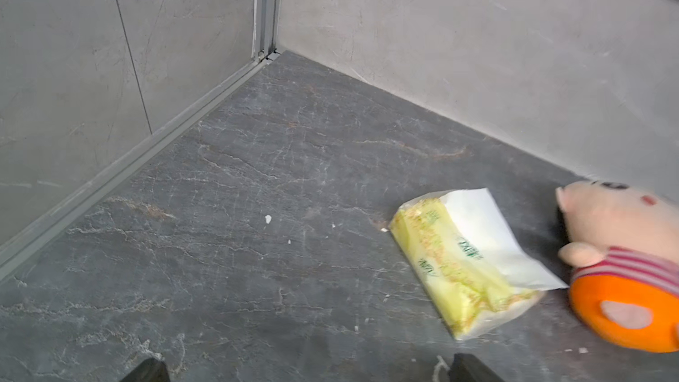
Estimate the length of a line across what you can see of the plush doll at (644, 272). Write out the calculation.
Actual span ≈ 14.6 cm
Endpoints: (635, 348), (655, 195)
Apparent span = √((655 − 635)² + (348 − 195)²) = 154 px
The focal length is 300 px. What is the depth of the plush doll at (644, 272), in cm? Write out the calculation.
Depth = focal length × actual span / apparent span = 300 × 14.6 / 154 = 28.4 cm
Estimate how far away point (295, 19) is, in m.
0.531
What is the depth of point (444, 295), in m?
0.276
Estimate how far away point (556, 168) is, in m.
0.470
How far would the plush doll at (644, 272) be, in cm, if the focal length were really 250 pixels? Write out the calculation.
Depth = focal length × actual span / apparent span = 250 × 14.6 / 154 = 23.7 cm
